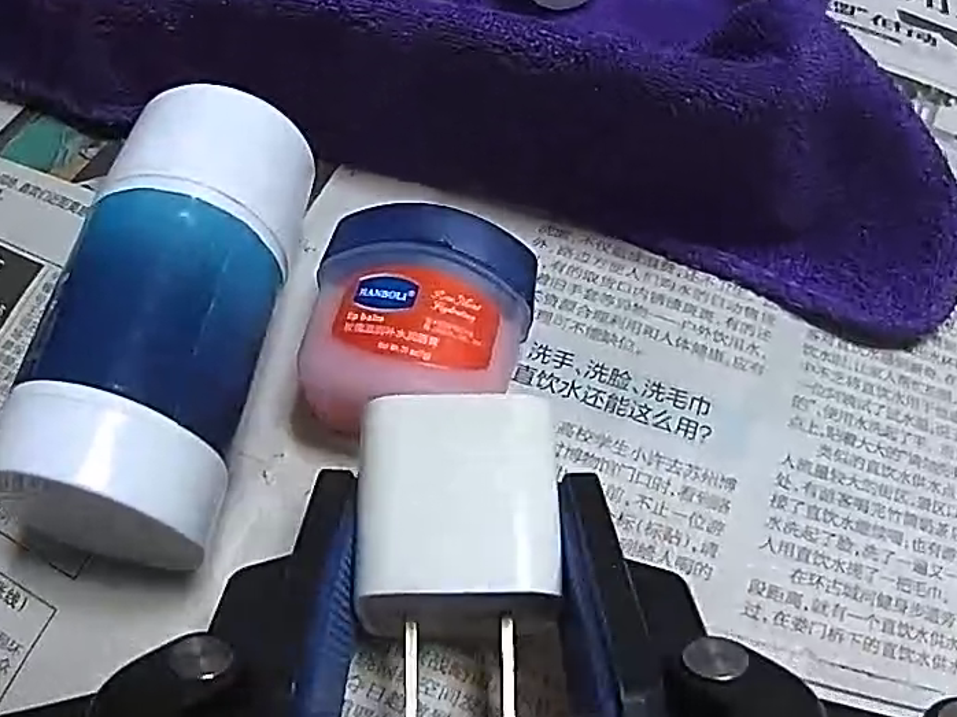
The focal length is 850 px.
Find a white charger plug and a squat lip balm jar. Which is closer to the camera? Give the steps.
White charger plug: pixel (458, 502), depth ≈ 10.5 cm
Squat lip balm jar: pixel (418, 313), depth ≈ 12.9 cm
Compare the depths: 10.5 < 12.9
Closer: white charger plug
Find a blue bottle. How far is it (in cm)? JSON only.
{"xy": [152, 329], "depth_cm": 11.2}
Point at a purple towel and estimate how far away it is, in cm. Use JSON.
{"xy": [580, 118], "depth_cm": 14.8}
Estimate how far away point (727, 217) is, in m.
0.153
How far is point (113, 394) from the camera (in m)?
0.105
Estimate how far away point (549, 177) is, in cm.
15.9
